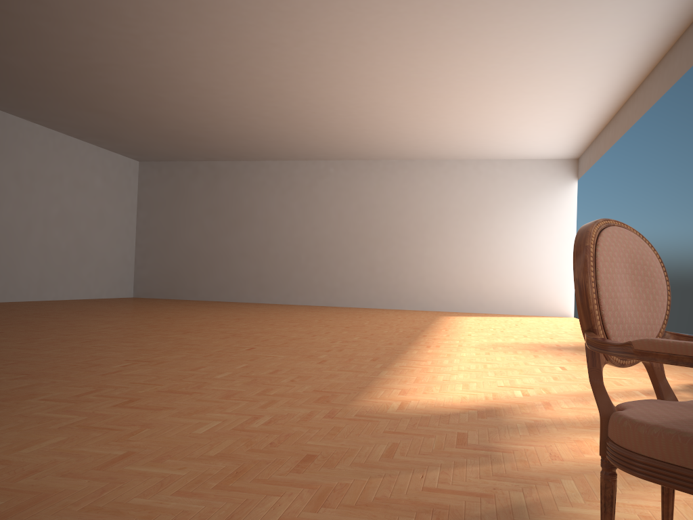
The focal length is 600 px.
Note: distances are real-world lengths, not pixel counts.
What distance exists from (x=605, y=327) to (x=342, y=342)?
550 centimetres

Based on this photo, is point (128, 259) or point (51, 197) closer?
point (51, 197)

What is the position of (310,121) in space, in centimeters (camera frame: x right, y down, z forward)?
(-75, -303, 1249)

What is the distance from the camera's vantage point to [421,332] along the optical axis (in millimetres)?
8911

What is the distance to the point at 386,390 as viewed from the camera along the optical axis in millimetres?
4032

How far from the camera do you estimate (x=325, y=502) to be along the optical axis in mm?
1961

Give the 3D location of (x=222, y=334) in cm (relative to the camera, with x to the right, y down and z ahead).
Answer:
(-153, 83, 742)

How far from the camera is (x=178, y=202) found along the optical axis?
1739 cm

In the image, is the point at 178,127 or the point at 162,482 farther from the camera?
the point at 178,127

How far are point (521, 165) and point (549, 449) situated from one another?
13.7m

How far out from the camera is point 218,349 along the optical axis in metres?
5.91

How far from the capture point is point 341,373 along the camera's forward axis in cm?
469

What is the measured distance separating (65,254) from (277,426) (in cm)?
1343

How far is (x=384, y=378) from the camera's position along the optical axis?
4.50m

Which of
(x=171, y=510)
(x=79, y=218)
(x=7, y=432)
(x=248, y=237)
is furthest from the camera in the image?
(x=248, y=237)

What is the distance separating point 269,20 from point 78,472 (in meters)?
6.73

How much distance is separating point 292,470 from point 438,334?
6.44 m

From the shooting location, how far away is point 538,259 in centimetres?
1527

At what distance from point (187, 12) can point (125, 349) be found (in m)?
4.35

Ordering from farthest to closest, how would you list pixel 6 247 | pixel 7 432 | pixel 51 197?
pixel 51 197, pixel 6 247, pixel 7 432

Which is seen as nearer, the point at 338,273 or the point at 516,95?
the point at 516,95

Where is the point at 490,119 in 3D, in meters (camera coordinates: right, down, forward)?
(2.84, -2.92, 11.84)

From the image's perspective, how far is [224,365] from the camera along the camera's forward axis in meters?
4.90
